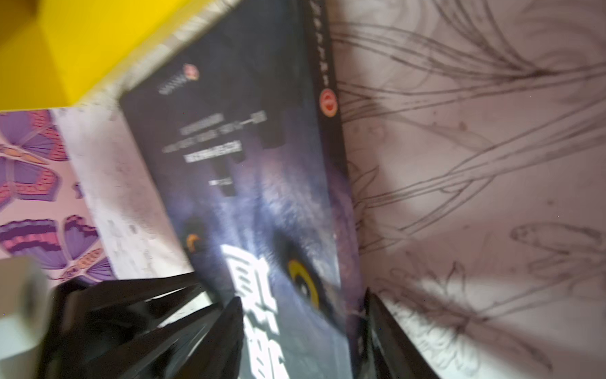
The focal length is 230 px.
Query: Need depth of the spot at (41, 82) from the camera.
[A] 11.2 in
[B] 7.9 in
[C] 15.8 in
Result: A
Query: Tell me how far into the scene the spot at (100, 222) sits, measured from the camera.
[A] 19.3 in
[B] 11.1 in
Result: A
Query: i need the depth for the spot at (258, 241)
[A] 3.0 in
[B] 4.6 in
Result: B
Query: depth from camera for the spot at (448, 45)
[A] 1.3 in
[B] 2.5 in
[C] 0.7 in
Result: B
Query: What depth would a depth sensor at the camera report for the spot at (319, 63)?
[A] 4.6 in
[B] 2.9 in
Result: B
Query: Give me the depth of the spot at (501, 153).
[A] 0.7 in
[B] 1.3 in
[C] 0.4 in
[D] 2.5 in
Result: D
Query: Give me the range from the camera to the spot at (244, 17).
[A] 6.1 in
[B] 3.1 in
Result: B
